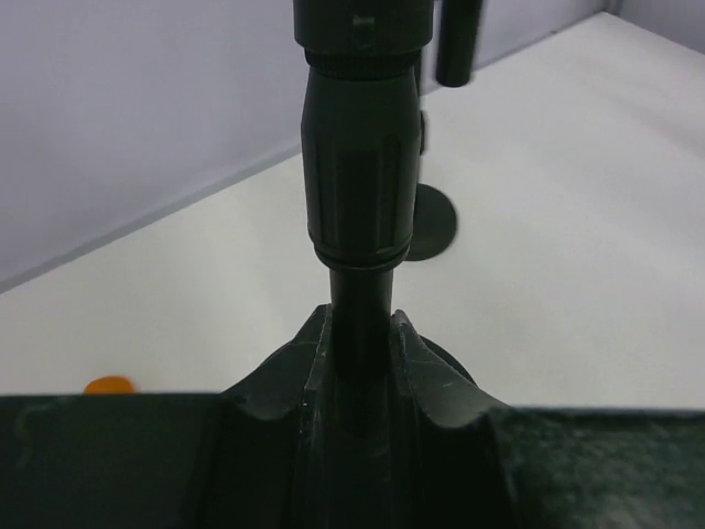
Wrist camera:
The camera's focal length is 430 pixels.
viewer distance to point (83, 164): 18.8 inches.
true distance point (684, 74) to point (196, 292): 29.6 inches.
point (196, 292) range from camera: 18.5 inches.
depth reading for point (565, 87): 25.0 inches.
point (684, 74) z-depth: 24.9 inches.
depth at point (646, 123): 22.7 inches.
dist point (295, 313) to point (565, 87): 20.6 inches.
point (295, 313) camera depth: 17.6 inches.
